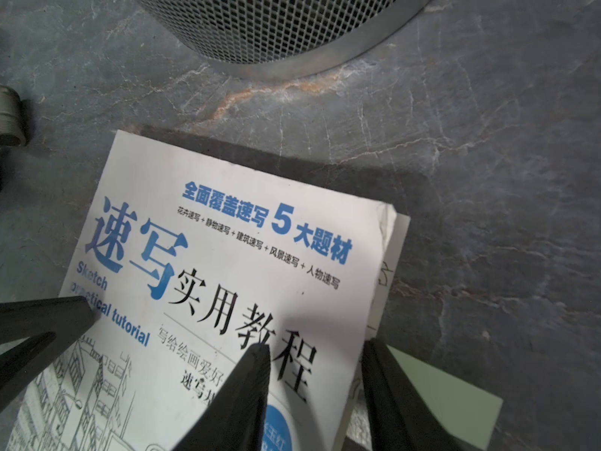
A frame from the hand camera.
> How far away from the viewer does the sticky note seen at (448, 394) sit in cm?
10.1 cm
> the depth at the spot at (292, 367) in cm?
10.3 cm
> Give the 3D distance separating the sticky note seen at (448, 394) and the spot at (348, 397). (in cm)
4.4 cm
> What's the depth to the spot at (514, 35) in cm?
10.6 cm
